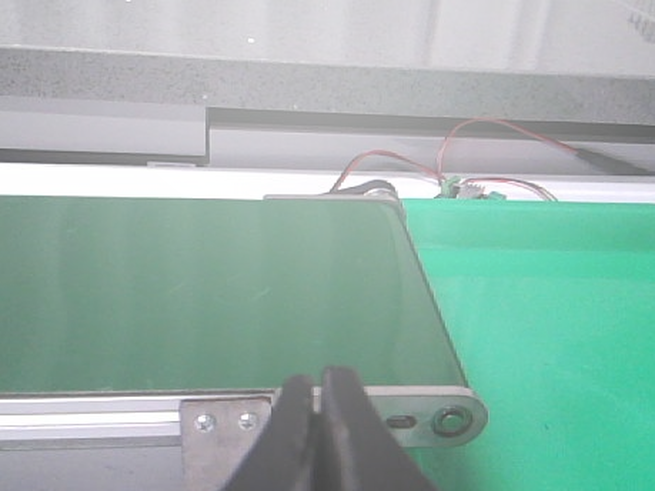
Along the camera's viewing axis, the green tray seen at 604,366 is 0.389 metres out.
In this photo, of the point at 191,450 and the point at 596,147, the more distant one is the point at 596,147.
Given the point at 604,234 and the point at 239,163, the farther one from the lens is the point at 239,163.
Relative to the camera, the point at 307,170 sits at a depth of 0.582 metres.
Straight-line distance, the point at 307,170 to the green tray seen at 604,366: 0.286 metres.
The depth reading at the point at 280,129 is 0.568 metres.
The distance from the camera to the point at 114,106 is 0.548 metres.
